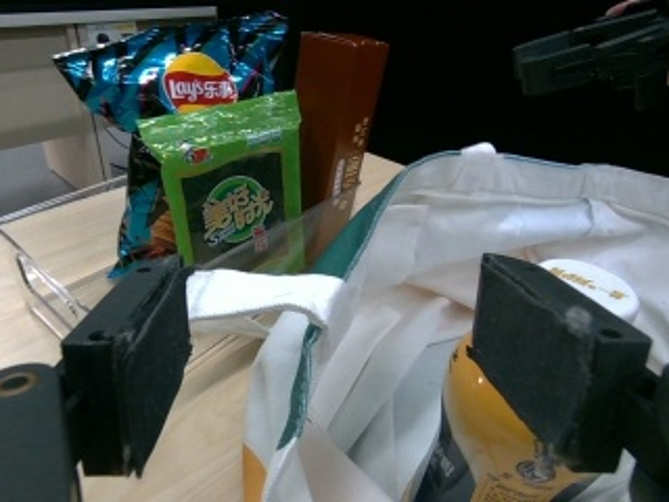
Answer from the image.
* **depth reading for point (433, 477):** 0.20 m.
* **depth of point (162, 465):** 0.25 m.
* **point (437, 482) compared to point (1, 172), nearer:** Point (437, 482).
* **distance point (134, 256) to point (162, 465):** 0.17 m.
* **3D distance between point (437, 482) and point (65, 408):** 0.18 m.
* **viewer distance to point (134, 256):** 0.36 m.
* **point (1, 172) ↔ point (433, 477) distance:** 2.37 m.
